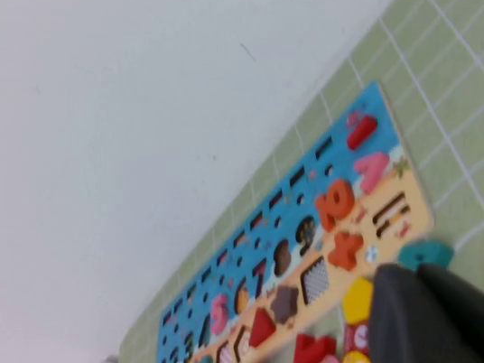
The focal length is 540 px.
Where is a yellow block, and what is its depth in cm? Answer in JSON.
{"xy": [356, 303], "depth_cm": 42.8}
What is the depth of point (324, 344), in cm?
43.9
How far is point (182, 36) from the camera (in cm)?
60.1
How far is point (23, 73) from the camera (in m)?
0.620
